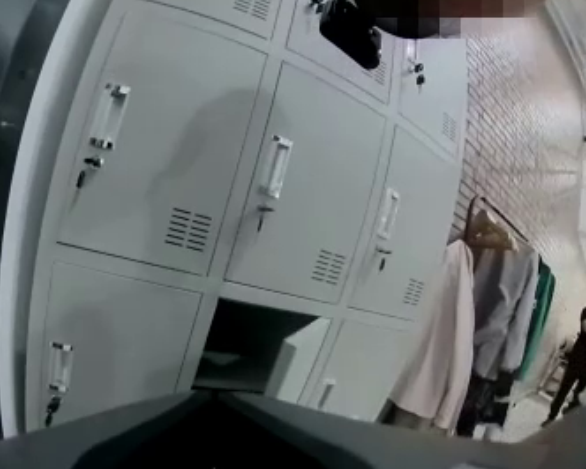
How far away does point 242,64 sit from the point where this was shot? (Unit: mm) 450 millimeters
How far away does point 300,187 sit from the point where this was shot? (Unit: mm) 514 millimeters
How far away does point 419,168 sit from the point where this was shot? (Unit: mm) 696 millimeters
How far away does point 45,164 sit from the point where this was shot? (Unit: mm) 278 millimeters
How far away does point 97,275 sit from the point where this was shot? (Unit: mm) 330 millimeters
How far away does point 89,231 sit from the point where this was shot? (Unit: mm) 318 millimeters
